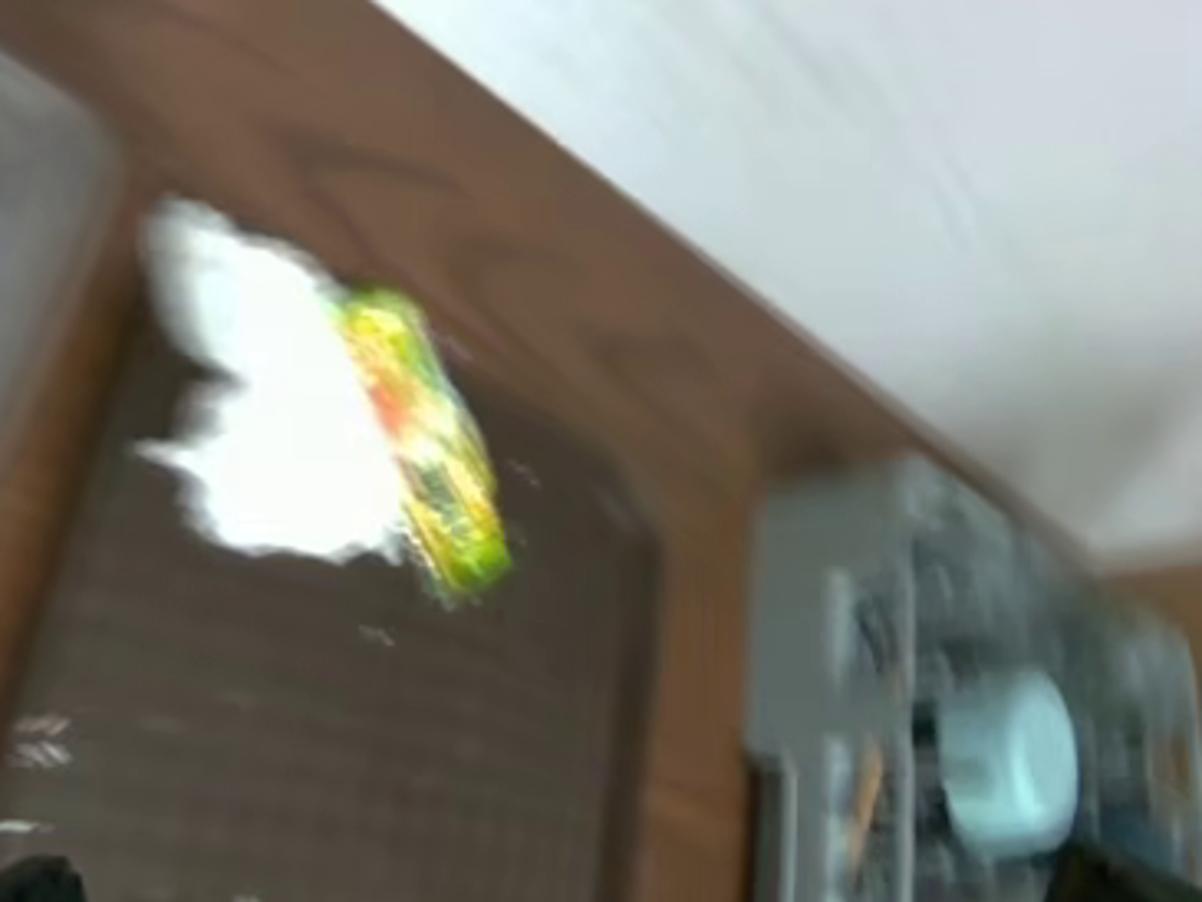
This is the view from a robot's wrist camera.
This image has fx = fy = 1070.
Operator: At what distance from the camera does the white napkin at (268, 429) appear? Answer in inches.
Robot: 16.9 inches.
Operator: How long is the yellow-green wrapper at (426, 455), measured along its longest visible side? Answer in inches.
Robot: It's 5.6 inches long.
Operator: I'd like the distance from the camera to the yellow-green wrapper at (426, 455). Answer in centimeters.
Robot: The depth is 47.7 centimeters.
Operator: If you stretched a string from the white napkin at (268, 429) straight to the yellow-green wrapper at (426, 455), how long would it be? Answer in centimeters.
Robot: Straight line: 7.5 centimeters.
